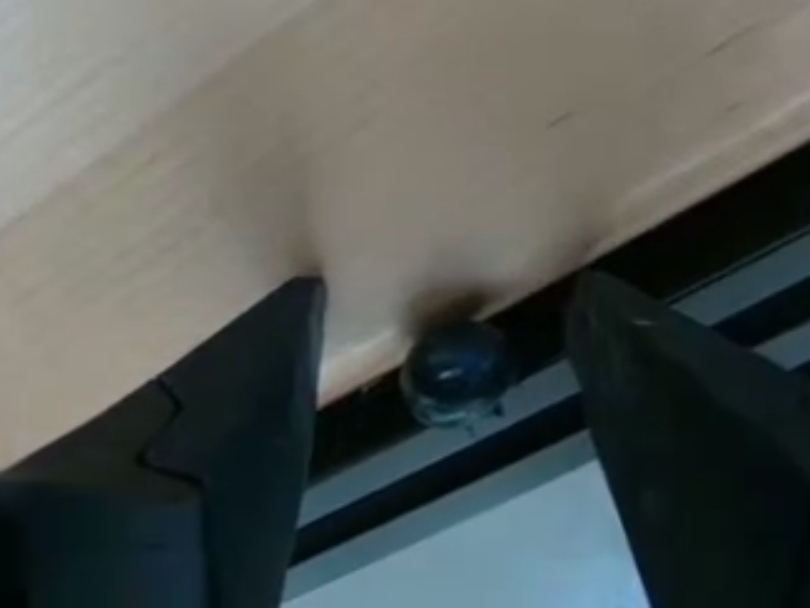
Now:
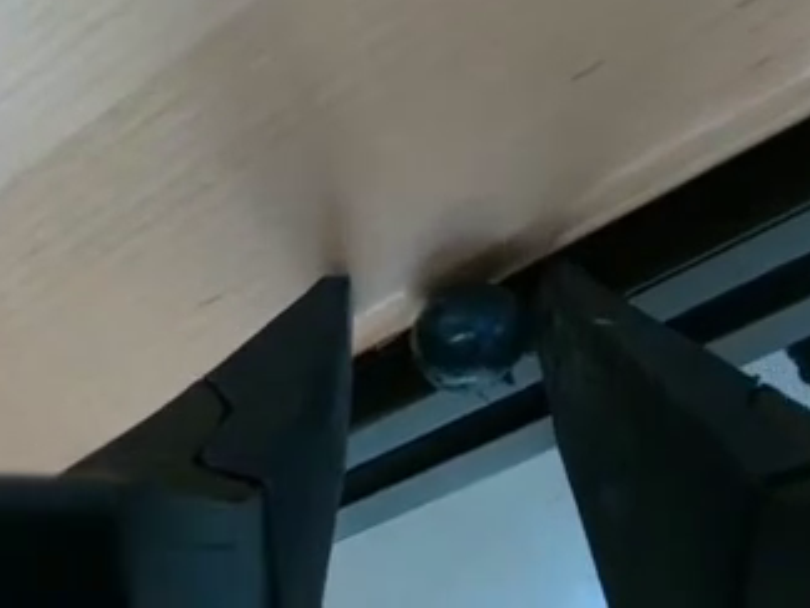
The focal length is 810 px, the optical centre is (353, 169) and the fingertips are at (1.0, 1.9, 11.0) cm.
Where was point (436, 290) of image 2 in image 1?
[426, 328]
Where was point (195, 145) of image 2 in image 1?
[186, 191]
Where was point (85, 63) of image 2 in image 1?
[80, 112]
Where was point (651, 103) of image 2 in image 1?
[629, 146]
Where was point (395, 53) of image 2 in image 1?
[382, 100]
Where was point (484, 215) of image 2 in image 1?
[471, 257]
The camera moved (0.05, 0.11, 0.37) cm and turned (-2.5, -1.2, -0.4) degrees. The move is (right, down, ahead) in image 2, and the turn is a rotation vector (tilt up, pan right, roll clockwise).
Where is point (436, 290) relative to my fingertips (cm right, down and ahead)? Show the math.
Same point in image 1: (426, 328)
Lens distortion: small
With the camera's turn undone = (426, 328) rotated by (2.5, 1.2, 0.4) degrees = (442, 292)
Parallax in x = 442 - 436 = 6 px, too small to triangulate
Depth by eye ~ 11.1 cm
Right of the camera = (x - centre x) * depth / focal length = (436 - 353) * 11.1 / 810 = 1.1 cm
Down from the camera = (y - centre y) * depth / focal length = (290 - 169) * 11.1 / 810 = 1.7 cm
Offset = (right, down, depth) - fingertips = (1.1, 1.7, 11.1) - (1.0, 1.9, 11.0) = (0.1, -0.2, 0.1) cm
If I closed now, would that point be between the fingertips? yes
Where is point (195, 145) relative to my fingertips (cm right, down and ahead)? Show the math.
Same point in image 1: (186, 191)
Lens distortion: small
With the camera's turn undone = (186, 191) rotated by (2.5, 1.2, 0.4) degrees = (204, 155)
Parallax in y = 155 - 145 = 10 px
Pixels from centre = 155 - 169 = -14 px
Depth = (focal length * move down - pixels from centre * move ahead) / parallax = (810 * 0.11 - (-14) * 0.37) / 10 = (89.1 - (-5.18)) / 10 = 94.28 / 10 = 9.4 cm
Right of the camera = (x - centre x) * depth / focal length = (195 - 353) * 9.4 / 810 = -1.8 cm
Down from the camera = (y - centre y) * depth / focal length = (145 - 169) * 9.4 / 810 = -0.3 cm
Offset = (right, down, depth) - fingertips = (-1.8, -0.3, 9.4) - (1.0, 1.9, 11.0) = (-2.8, -2.2, -1.6) cm
If I closed now, would that point be between the fingertips? no
